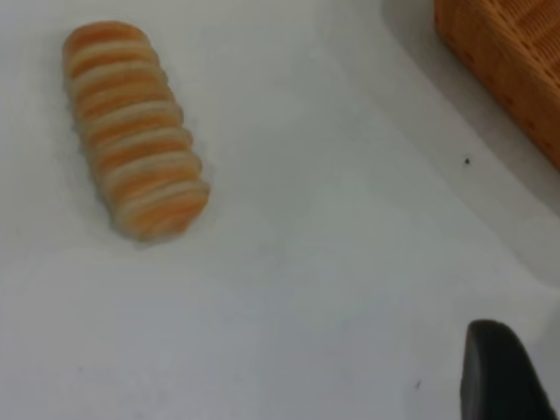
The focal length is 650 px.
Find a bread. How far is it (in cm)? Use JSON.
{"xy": [137, 129], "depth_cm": 39.9}
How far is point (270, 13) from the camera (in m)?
0.508
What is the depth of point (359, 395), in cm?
41.9
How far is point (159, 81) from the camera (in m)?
0.421
